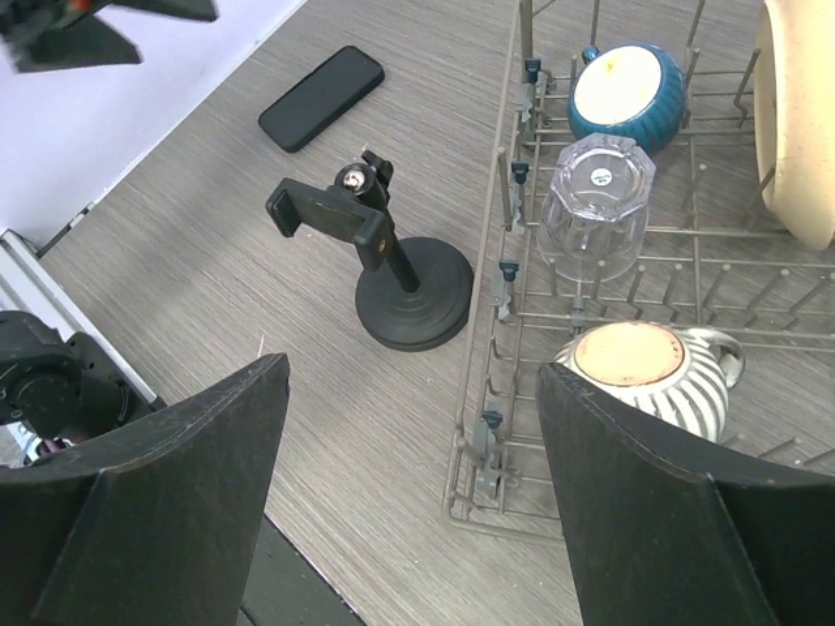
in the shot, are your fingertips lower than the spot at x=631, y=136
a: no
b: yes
b: yes
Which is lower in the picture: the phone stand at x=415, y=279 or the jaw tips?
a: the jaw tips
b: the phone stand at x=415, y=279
a: the jaw tips
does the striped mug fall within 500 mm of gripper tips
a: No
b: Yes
b: Yes
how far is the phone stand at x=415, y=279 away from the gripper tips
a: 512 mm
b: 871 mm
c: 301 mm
c: 301 mm
